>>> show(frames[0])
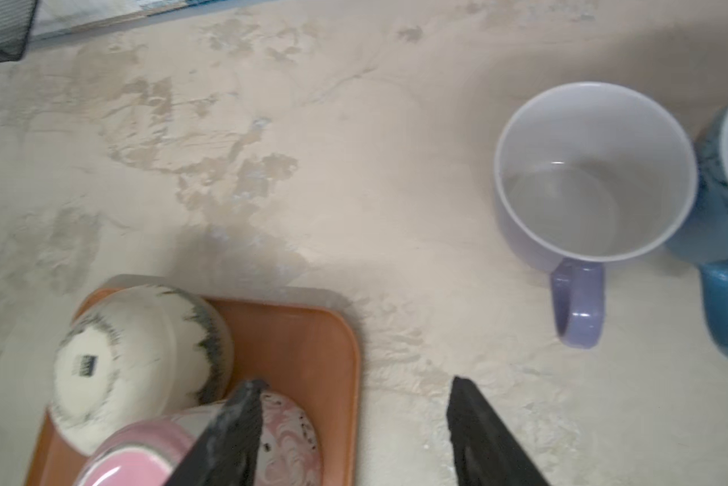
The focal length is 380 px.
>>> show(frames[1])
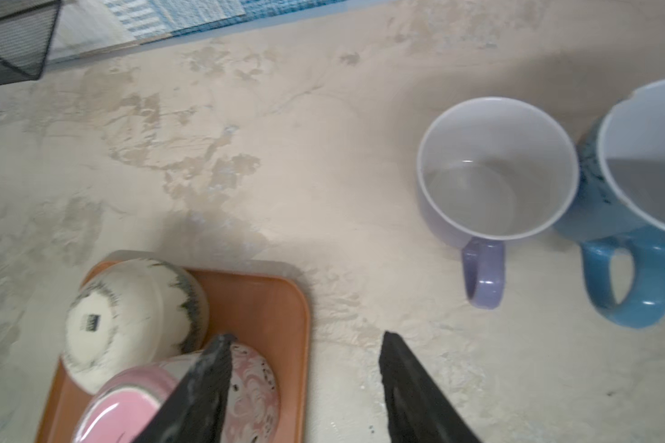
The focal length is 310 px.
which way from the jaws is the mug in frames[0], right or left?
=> right
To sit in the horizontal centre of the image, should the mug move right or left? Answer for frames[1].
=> left
